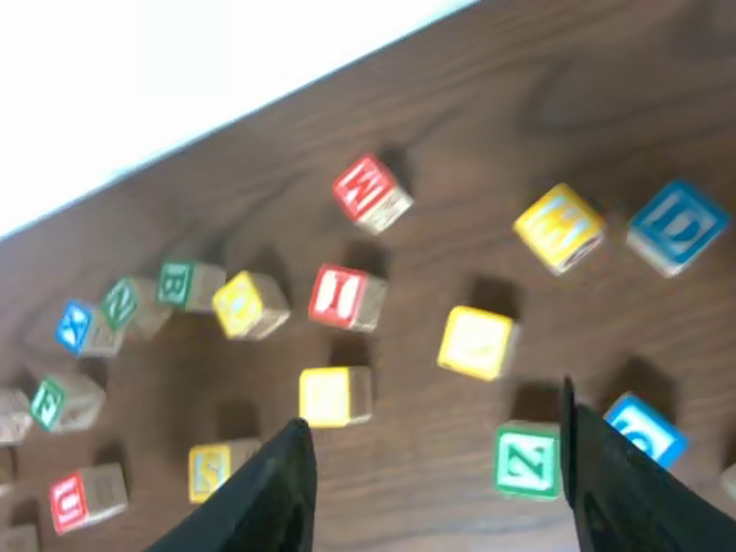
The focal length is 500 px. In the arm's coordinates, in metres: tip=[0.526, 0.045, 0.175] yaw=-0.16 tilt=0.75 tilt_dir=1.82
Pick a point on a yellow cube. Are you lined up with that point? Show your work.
Yellow cube: pixel (558, 227)
Spot straight below the gripper: (541, 421)
Gap right in the image ≈ 0.015 m
Gap up in the image ≈ 0.091 m
Image right, in the arm's axes = (cos(yaw), sin(yaw)) = (cos(-0.16), sin(-0.16)) = (0.987, -0.159)
Image up, in the arm's axes = (-sin(yaw), cos(yaw)) = (0.159, 0.987)
Move = gap right * image right + gap up * image up = 0.015 * (0.987, -0.159) + 0.091 * (0.159, 0.987) = (0.029, 0.087) m
New position = tip + move = (0.526, 0.045) + (0.029, 0.087) = (0.555, 0.132) m
Length of the move = sqrt(0.029^2 + 0.087^2) = 0.092 m
Lined up (within 0.02 m)? 0.092 >= 0.02, so no
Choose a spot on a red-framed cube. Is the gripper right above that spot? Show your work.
Red-framed cube: pixel (350, 290)
Spot straight below the gripper: (541, 421)
Gap right in the image ≈ -0.099 m
Gap up in the image ≈ 0.068 m
Image right, in the arm's axes = (cos(yaw), sin(yaw)) = (cos(-0.16), sin(-0.16)) = (0.987, -0.159)
Image up, in the arm's axes = (-sin(yaw), cos(yaw)) = (0.159, 0.987)
Move = gap right * image right + gap up * image up = -0.099 * (0.987, -0.159) + 0.068 * (0.159, 0.987) = (-0.087, 0.083) m
New position = tip + move = (0.526, 0.045) + (-0.087, 0.083) = (0.439, 0.128) m
Length of the move = sqrt((-0.087)^2 + 0.083^2) = 0.120 m
Lined up (within 0.02 m)? 0.120 >= 0.02, so no
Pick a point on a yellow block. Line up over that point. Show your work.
Yellow block: pixel (324, 384)
Spot straight below the gripper: (541, 421)
Gap right in the image ≈ -0.115 m
Gap up in the image ≈ 0.017 m
Image right, in the arm's axes = (cos(yaw), sin(yaw)) = (cos(-0.16), sin(-0.16)) = (0.987, -0.159)
Image up, in the arm's axes = (-sin(yaw), cos(yaw)) = (0.159, 0.987)
Move = gap right * image right + gap up * image up = -0.115 * (0.987, -0.159) + 0.017 * (0.159, 0.987) = (-0.111, 0.035) m
New position = tip + move = (0.526, 0.045) + (-0.111, 0.035) = (0.415, 0.080) m
Length of the move = sqrt((-0.111)^2 + 0.035^2) = 0.116 m
Lined up before moving (within 0.02 m)? 0.116 >= 0.02, so no
